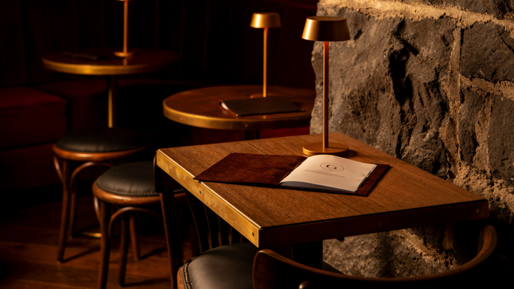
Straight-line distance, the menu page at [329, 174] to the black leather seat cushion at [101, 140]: 5 ft.
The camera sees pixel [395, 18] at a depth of 7 ft.
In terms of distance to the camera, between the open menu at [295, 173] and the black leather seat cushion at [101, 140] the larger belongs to the black leather seat cushion.
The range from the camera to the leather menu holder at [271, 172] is 7 ft.
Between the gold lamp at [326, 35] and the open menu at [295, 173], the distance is 1 ft.
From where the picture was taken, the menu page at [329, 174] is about 7 ft away.
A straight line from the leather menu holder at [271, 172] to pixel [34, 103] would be 8 ft long.
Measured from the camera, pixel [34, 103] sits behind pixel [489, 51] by 7 ft.
